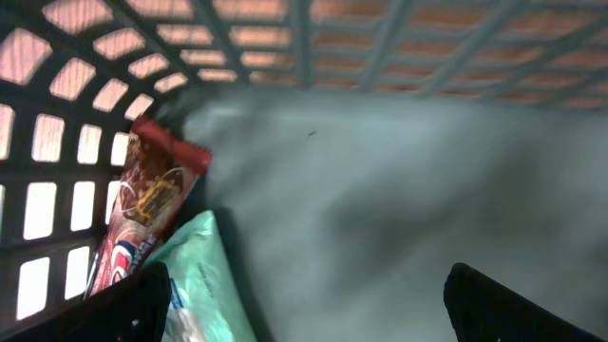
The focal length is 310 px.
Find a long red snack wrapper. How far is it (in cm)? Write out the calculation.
Position in the image: (165, 164)
Edges: (91, 291), (174, 137)
Size in the image = sqrt((174 - 91)^2 + (291 - 137)^2) = 175 px
Physical size ≈ 10.6 cm
Depth = focal length * physical size / size in the image = 310 * 10.6 / 175 = 18.8 cm
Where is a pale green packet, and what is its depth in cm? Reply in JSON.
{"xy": [205, 302], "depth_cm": 18.8}
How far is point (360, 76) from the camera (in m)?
0.174
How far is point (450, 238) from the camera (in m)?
0.204
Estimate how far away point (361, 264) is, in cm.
20.6
